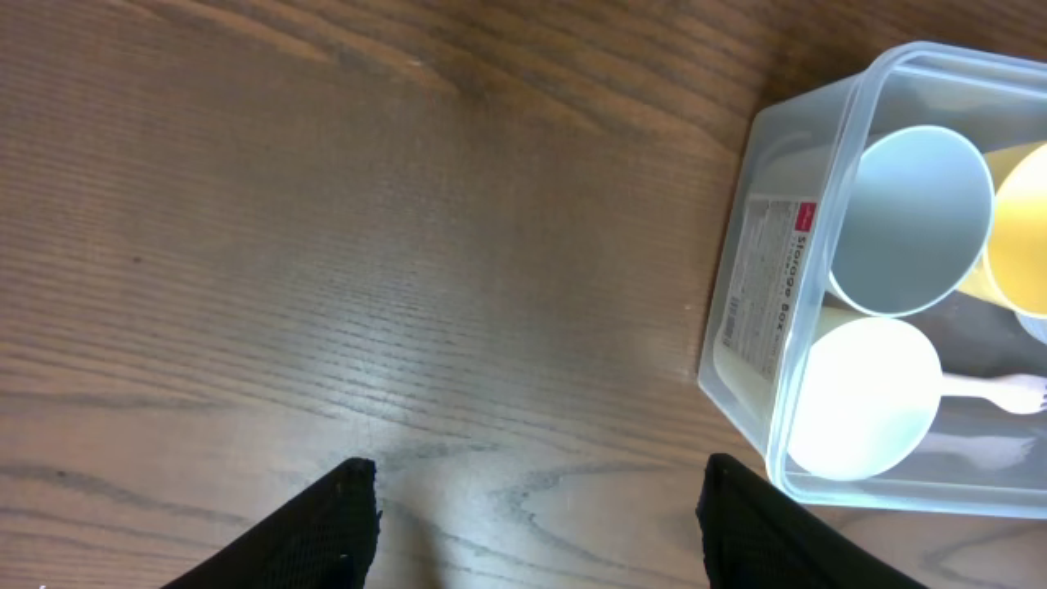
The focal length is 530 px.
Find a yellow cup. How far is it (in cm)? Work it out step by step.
Position in the image: (1005, 280)
Endpoints: (1003, 149), (1003, 305)
Apparent size = 305 − 149 = 156 px
Physical size ≈ 6.7 cm
Distance = focal length × physical size / apparent size = 530 × 6.7 / 156 = 22.8 cm
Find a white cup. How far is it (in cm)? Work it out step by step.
Position in the image: (871, 391)
Endpoints: (850, 480), (888, 318)
Apparent size = √((888 − 850)² + (480 − 318)²) = 166 px
Physical size ≈ 7.4 cm
Distance = focal length × physical size / apparent size = 530 × 7.4 / 166 = 23.6 cm
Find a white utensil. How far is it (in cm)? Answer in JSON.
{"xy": [1016, 391], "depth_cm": 33.4}
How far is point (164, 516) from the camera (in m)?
0.288
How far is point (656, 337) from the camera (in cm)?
30.5
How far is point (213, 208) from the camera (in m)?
0.258
